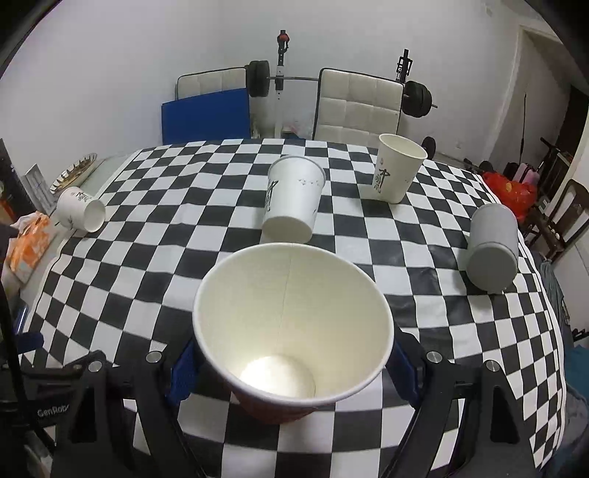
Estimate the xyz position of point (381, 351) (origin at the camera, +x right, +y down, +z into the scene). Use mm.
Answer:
(36, 41, 80)

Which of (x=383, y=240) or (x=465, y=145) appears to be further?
(x=465, y=145)

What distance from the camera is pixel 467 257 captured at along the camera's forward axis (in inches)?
8.99

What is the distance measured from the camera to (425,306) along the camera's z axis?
21.6 centimetres

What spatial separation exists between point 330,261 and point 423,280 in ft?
0.611

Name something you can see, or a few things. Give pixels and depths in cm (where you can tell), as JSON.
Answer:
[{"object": "white cup", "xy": [293, 199], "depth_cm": 22.9}, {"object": "red ribbed paper cup", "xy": [291, 324]}]

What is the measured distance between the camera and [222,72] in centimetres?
85.6

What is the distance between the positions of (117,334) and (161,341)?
6.0 centimetres

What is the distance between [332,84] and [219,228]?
94.2cm

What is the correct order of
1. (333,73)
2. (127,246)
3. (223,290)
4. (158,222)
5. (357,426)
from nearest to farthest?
(223,290), (357,426), (127,246), (158,222), (333,73)

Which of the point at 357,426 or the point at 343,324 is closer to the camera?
the point at 343,324

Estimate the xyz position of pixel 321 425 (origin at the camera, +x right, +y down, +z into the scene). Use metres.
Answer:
(0.023, 0.145, 0.145)

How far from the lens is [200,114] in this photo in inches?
35.40

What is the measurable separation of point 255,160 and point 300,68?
5.922 ft

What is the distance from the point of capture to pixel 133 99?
2.014 feet

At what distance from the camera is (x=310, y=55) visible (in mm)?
1406

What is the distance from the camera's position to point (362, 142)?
985 millimetres

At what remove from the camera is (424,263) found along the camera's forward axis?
25.3 cm
